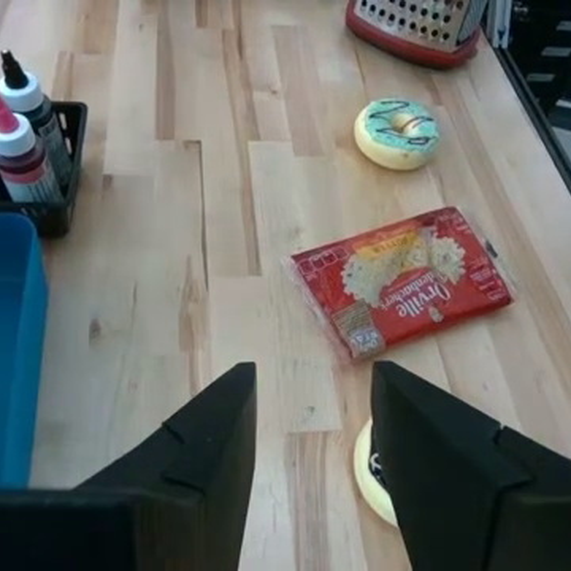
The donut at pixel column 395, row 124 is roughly 7.6 centimeters across.
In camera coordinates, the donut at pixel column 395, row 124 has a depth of 49.3 centimeters.
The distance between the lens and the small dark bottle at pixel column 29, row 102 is 36.0 centimeters.
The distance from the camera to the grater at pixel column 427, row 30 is 55.9 centimeters.
